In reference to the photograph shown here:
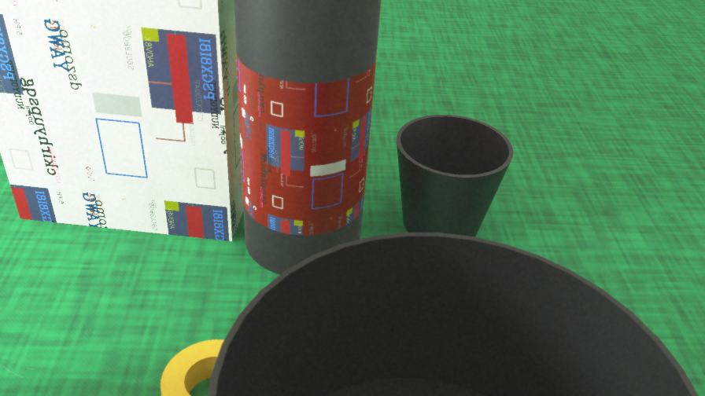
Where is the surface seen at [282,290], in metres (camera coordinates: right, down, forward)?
(-0.033, 0.044, 0.323)

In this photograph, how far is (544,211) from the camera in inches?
22.29

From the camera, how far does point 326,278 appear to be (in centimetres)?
34.4

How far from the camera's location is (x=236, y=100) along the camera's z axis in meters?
0.477

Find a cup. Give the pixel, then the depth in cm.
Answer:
(453, 155), 54.6 cm

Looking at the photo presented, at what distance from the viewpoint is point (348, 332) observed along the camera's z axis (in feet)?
1.243

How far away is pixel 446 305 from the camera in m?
0.378

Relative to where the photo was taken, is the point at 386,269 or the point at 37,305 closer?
the point at 386,269

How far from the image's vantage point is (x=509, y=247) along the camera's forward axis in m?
0.347

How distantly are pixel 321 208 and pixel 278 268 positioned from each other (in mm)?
63

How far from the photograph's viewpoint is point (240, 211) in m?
0.531

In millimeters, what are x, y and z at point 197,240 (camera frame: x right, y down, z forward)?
(-117, 32, 511)

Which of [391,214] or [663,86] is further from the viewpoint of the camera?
[663,86]

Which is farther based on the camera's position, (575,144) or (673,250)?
(575,144)

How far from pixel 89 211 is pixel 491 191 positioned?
29.8 centimetres

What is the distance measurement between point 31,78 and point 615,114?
55.4cm

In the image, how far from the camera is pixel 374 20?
397 millimetres

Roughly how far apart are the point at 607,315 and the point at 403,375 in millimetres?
138
